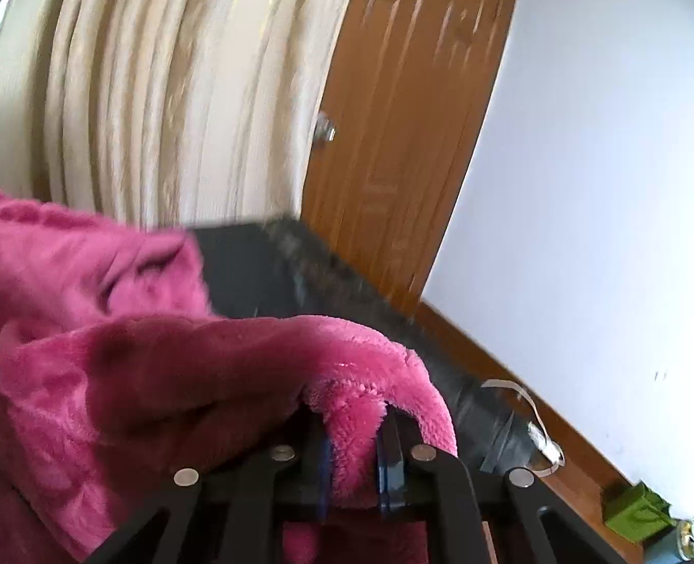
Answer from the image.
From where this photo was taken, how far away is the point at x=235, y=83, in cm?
Approximately 54.1 cm
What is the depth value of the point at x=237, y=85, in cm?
Approximately 54.6 cm
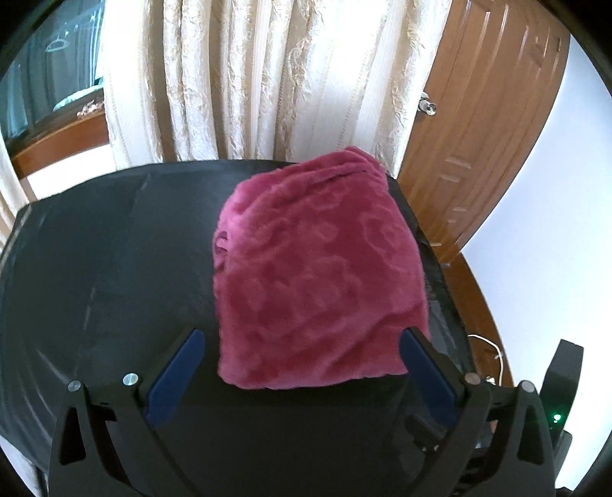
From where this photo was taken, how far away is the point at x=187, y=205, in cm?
Approximately 39.9 cm
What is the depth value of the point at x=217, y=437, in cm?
Approximately 19.8 cm
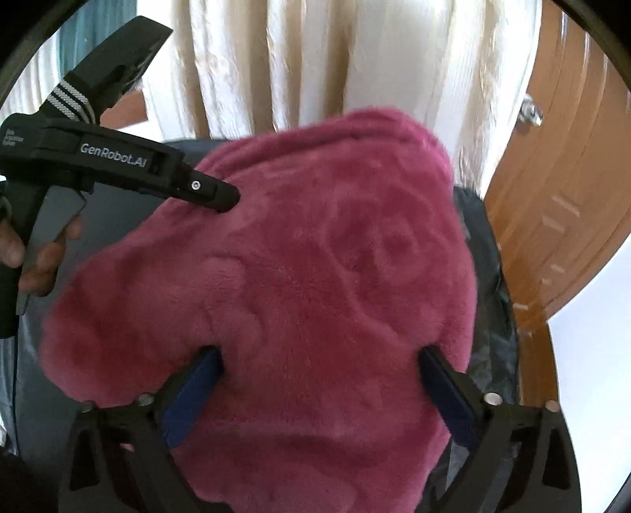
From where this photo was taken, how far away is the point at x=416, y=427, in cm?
Approximately 9.5 cm
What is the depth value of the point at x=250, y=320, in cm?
Approximately 11.6 cm
